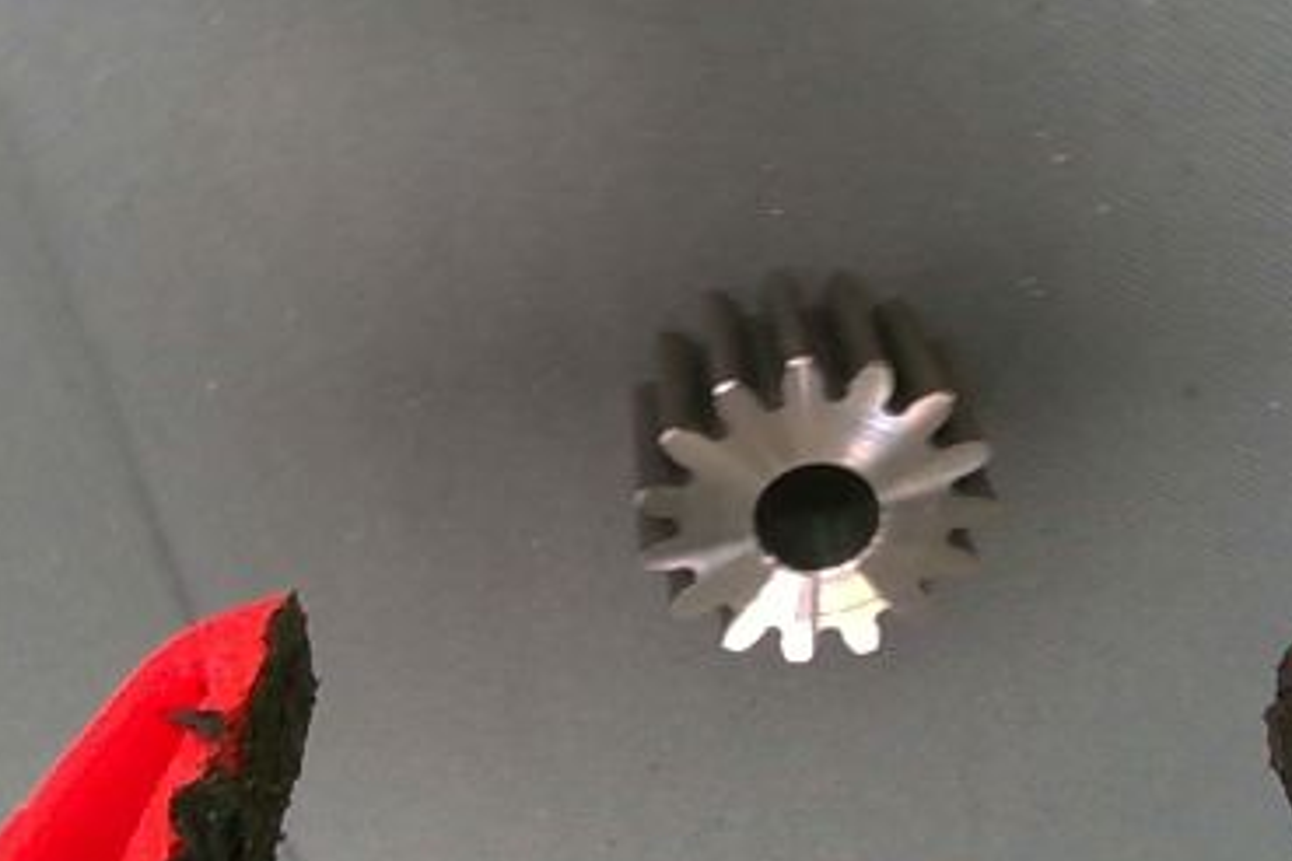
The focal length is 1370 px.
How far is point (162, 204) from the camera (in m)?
0.166
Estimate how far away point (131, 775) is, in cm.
7.8
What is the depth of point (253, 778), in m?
0.083
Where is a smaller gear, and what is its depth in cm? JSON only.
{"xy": [821, 491], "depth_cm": 18.1}
